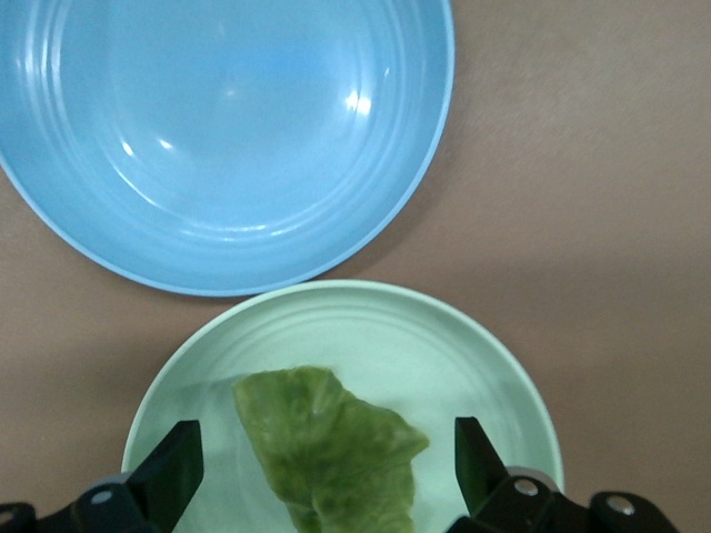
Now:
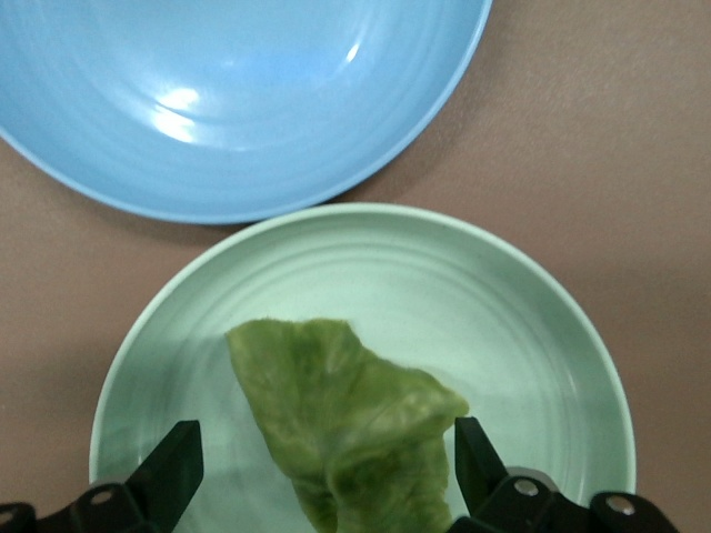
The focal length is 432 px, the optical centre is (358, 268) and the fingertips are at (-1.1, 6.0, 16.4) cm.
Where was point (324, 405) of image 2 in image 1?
[312, 440]
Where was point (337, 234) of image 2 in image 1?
[322, 299]
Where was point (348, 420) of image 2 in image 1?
[330, 452]
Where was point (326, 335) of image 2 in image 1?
[313, 381]
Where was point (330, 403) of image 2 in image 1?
[317, 438]
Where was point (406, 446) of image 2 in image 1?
[378, 473]
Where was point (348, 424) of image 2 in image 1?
[330, 456]
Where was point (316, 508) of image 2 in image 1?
[304, 524]
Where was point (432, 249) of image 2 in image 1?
[401, 310]
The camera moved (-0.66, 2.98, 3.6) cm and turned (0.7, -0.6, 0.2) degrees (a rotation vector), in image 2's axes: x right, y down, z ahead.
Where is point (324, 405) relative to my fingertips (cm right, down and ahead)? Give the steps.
In image 1: (312, 440)
Lens distortion: small
With the camera's turn undone = (312, 440) rotated by (-0.7, 0.6, -0.2) degrees = (317, 446)
Parallax in y = 446 - 405 = 41 px
Pixels from centre = 446 - 268 = 178 px
Depth = (focal length · move down - pixels from centre · move ahead) / parallax = (432 · 2.98 - 178 · 3.6) / 41 = (1287.36 - 640.8) / 41 = 646.56 / 41 = 15.8 cm
Right of the camera = (x - centre x) · depth / focal length = (324 - 358) · 15.8 / 432 = -1.2 cm
Down from the camera = (y - centre y) · depth / focal length = (405 - 268) · 15.8 / 432 = 5.0 cm
Offset = (right, down, depth) - fingertips = (-1.2, 5.0, 15.8) - (-1.1, 6.0, 16.4) = (-0.1, -1.0, -0.6) cm
Between the fingers? yes
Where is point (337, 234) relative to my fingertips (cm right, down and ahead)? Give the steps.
In image 1: (322, 299)
Lens distortion: small
With the camera's turn undone = (322, 299) rotated by (-0.7, 0.6, -0.2) degrees = (327, 304)
Parallax in y = 304 - 234 = 70 px
Pixels from centre = 304 - 268 = 36 px
Depth = (focal length · move down - pixels from centre · move ahead) / parallax = (432 · 2.98 - 36 · 3.6) / 70 = (1287.36 - 129.6) / 70 = 1157.76 / 70 = 16.5 cm
Right of the camera = (x - centre x) · depth / focal length = (337 - 358) · 16.5 / 432 = -0.8 cm
Down from the camera = (y - centre y) · depth / focal length = (234 - 268) · 16.5 / 432 = -1.3 cm
Offset = (right, down, depth) - fingertips = (-0.8, -1.3, 16.5) - (-1.1, 6.0, 16.4) = (0.3, -7.3, 0.1) cm
Between the fingers? no
